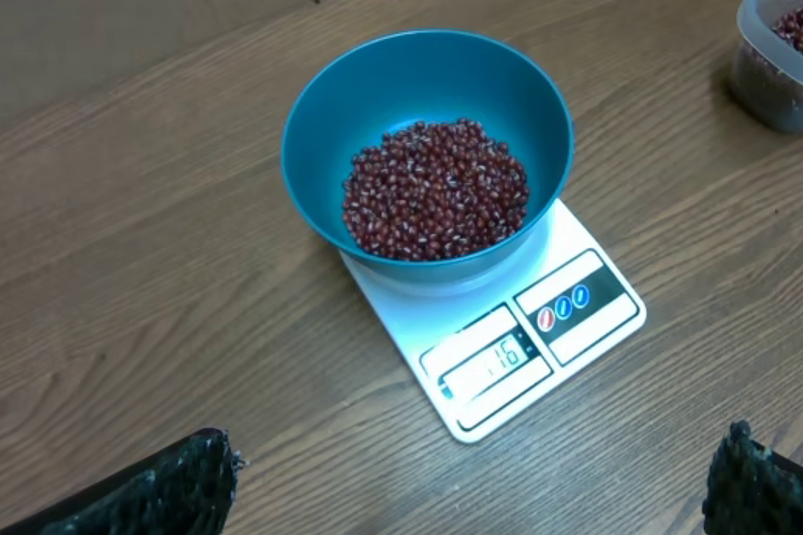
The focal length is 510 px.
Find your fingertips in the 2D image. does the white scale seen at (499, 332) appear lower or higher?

higher

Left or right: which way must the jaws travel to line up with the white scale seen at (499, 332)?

right

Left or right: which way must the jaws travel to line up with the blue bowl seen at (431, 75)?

left

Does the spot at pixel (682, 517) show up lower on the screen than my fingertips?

yes

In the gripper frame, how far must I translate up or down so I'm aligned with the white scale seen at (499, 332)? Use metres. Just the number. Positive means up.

-0.102

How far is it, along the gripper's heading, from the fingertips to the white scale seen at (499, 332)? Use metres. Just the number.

0.209

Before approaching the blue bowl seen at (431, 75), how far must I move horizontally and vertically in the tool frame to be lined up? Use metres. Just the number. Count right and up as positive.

[-0.032, 0.047]

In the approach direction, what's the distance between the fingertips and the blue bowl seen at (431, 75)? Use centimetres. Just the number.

30.0

